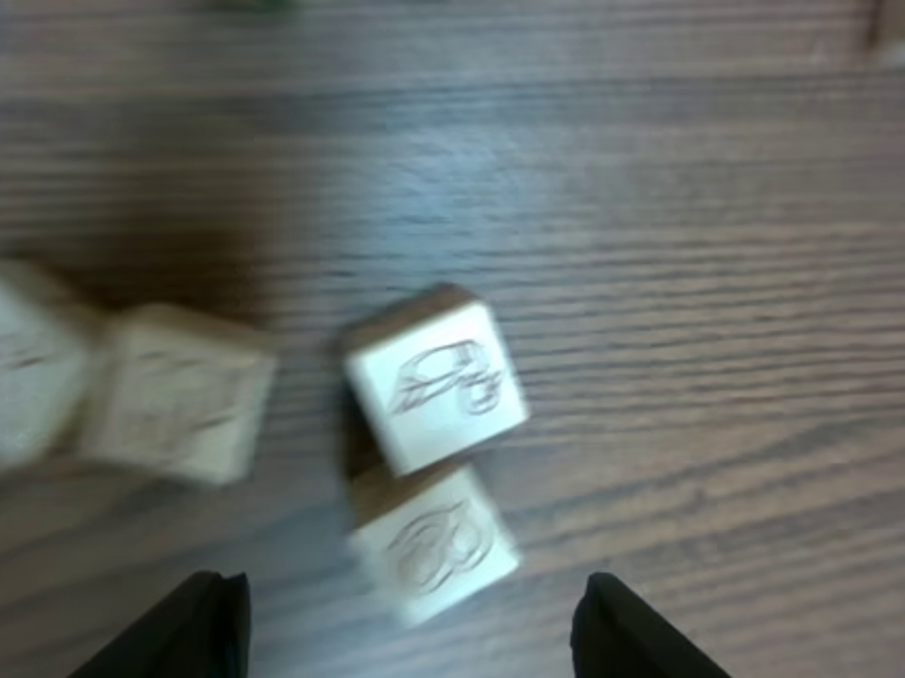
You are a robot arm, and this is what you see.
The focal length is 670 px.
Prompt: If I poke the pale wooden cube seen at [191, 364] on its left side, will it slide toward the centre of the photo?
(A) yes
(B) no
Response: A

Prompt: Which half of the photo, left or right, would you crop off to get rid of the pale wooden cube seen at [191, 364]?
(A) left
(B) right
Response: A

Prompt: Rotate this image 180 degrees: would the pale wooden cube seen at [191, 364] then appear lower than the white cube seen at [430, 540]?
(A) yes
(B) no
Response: A

